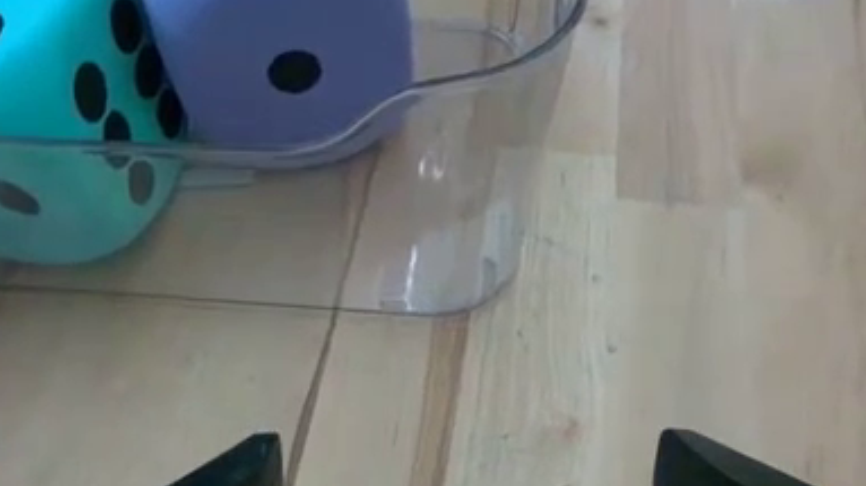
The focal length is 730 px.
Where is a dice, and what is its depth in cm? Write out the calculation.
Pixel: (276, 5)
Endpoints: (154, 33), (410, 33)
Span in pixels = 410 - 154 = 256 px
Actual span ≈ 8.0 cm
Distance from the camera = focal length · actual span / span in pixels = 730 · 8.0 / 256 = 22.8 cm
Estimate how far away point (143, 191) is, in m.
0.249
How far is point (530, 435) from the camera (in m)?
0.217
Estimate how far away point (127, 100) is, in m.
0.233
